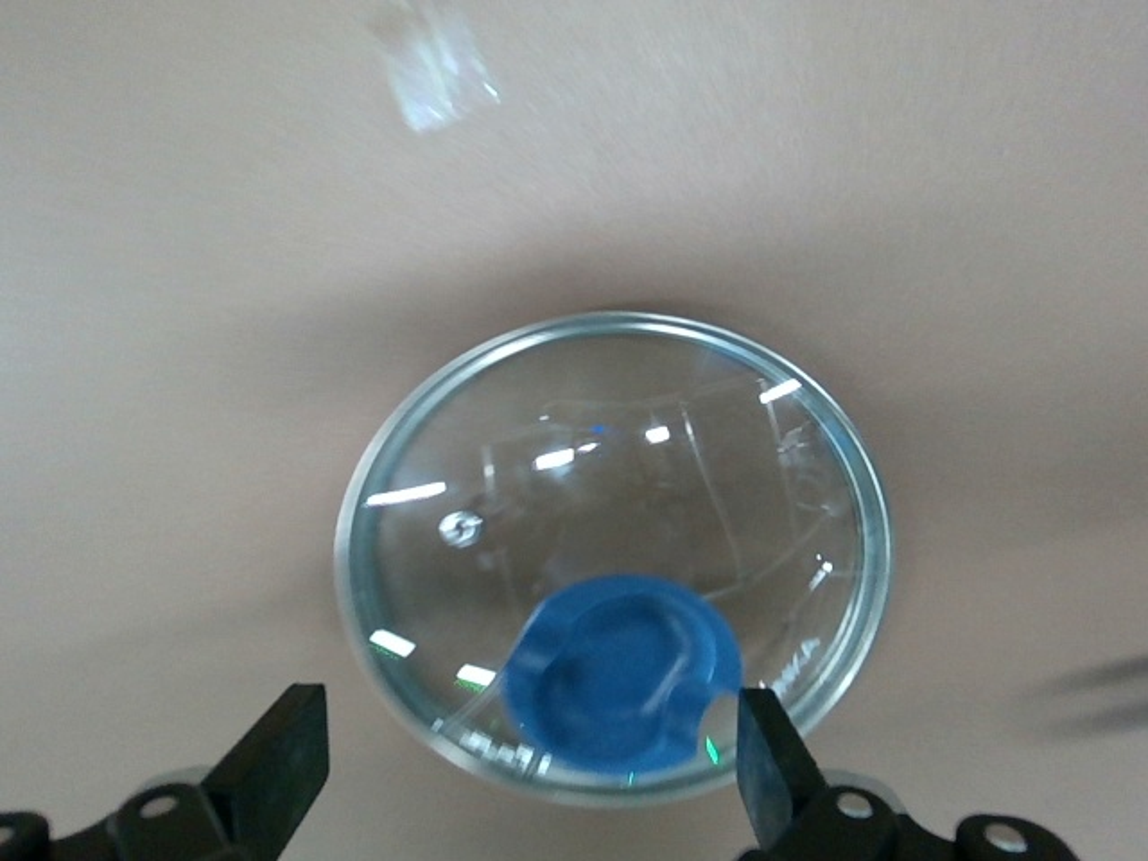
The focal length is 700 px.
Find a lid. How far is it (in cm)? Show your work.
Location: (610, 487)
Edges: (390, 700), (841, 410)
Apparent size = √((841 - 390)² + (700 - 410)²) = 536 px
Physical size ≈ 17.9 cm
Distance = focal length × physical size / apparent size = 700 × 17.9 / 536 = 23.4 cm
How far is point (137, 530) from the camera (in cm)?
22.0
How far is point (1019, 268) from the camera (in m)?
0.198
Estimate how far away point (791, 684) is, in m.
0.241
